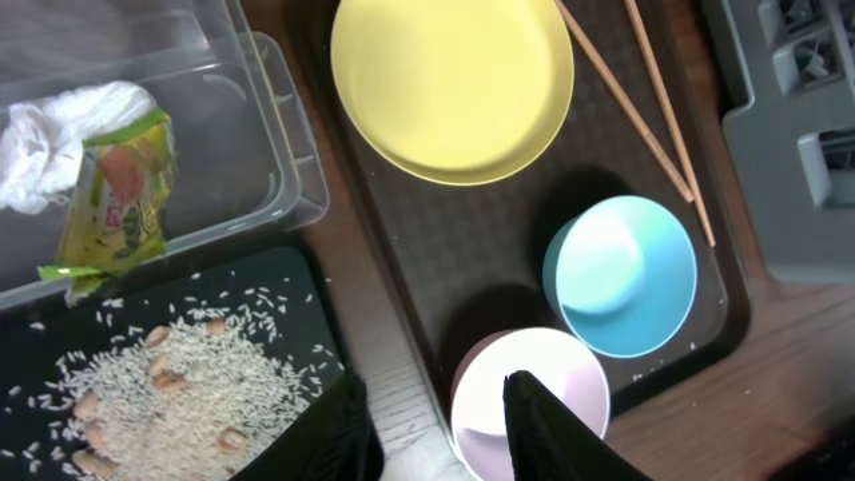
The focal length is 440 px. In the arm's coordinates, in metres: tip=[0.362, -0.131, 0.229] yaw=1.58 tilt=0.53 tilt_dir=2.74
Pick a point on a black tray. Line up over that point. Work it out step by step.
Black tray: pixel (461, 238)
Spot straight below the gripper: (357, 294)
Error right in the image ≈ 0.079 m
Error up in the image ≈ 0.042 m
Image right, in the arm's axes = (cos(yaw), sin(yaw)) = (cos(1.58), sin(1.58)) = (-0.009, 1.000)
Image up, in the arm's axes = (-sin(yaw), cos(yaw)) = (-1.000, -0.009)
Move = error right × image right + error up × image up = 0.079 × (-0.009, 1.000) + 0.042 × (-1.000, -0.009) = (-0.043, 0.079) m
New position = tip + move = (0.362, -0.131) + (-0.043, 0.079) = (0.319, -0.052) m
Distance to move = √((-0.043)² + 0.079²) = 0.090 m
Lined up already (within 0.02 m)? 0.090 ≥ 0.02, so no
